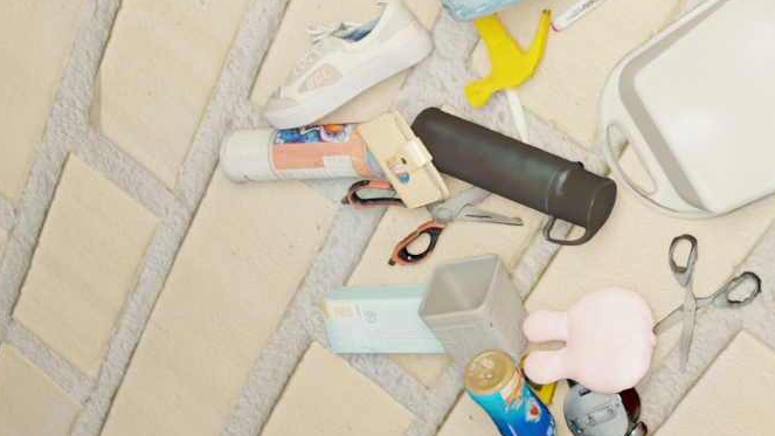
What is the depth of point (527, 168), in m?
1.152
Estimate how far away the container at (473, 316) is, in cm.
126.5
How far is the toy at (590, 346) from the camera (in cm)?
123.3
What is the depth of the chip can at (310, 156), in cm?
131.6
